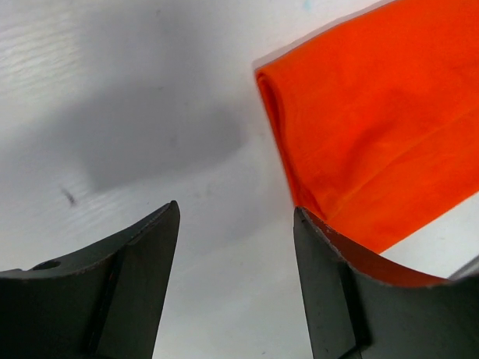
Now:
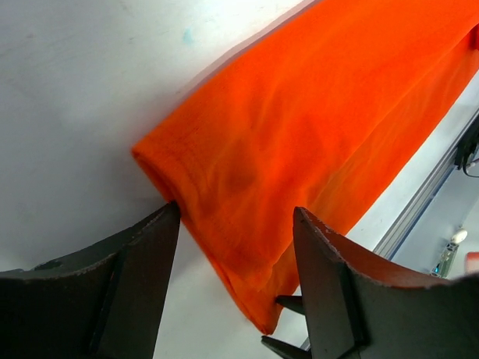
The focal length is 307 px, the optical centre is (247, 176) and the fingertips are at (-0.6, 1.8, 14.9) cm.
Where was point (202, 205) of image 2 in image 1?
[295, 133]
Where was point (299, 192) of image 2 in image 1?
[375, 149]
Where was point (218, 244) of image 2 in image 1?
[301, 169]
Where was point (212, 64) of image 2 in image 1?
[320, 28]
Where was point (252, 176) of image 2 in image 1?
[337, 123]
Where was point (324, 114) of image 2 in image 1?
[409, 90]
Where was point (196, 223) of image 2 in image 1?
[288, 142]
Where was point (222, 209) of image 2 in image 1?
[309, 143]
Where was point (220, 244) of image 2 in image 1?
[302, 170]
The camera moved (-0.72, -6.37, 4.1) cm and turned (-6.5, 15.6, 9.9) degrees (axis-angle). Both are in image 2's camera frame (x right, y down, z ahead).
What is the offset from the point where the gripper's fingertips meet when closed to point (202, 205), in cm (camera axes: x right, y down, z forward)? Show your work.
Same point in image 1: (295, 133)
Lens distortion: small
Without the rotation = (295, 133) rotated by (6.5, -15.6, -9.9) degrees = (200, 96)
Shift in y = 96 - 205 = -109 px
Pixels from centre = 96 - 176 = -80 px
Depth = (focal length * move down - pixels from centre * move ahead) / shift = (307 * (-6.37) - (-80) * 4.1) / (-109) = (-1955.59 - (-328)) / (-109) = -1627.59 / (-109) = 14.9 cm
Right of the camera = (x - centre x) * depth / focal length = (202 - 247) * 14.9 / 307 = -2.2 cm
Down from the camera = (y - centre y) * depth / focal length = (205 - 176) * 14.9 / 307 = 1.4 cm
Offset = (right, down, depth) - fingertips = (-2.2, 1.4, 14.9) - (-0.6, 1.8, 14.9) = (-1.6, -0.4, 0.0) cm
Would the fingertips close on that exact spot? yes
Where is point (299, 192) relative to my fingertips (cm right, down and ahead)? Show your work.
Same point in image 1: (375, 149)
Lens distortion: small
Without the rotation = (375, 149) rotated by (6.5, -15.6, -9.9) degrees = (278, 103)
Shift in y = 103 - 192 = -89 px
Pixels from centre = 103 - 176 = -73 px
Depth = (focal length * move down - pixels from centre * move ahead) / shift = (307 * (-6.37) - (-73) * 4.1) / (-89) = (-1955.59 - (-299.3)) / (-89) = -1656.29 / (-89) = 18.6 cm
Right of the camera = (x - centre x) * depth / focal length = (299 - 247) * 18.6 / 307 = 3.2 cm
Down from the camera = (y - centre y) * depth / focal length = (192 - 176) * 18.6 / 307 = 1.0 cm
Offset = (right, down, depth) - fingertips = (3.2, 1.0, 18.6) - (-0.6, 1.8, 14.9) = (3.8, -0.8, 3.7) cm
Would the fingertips close on that exact spot? no
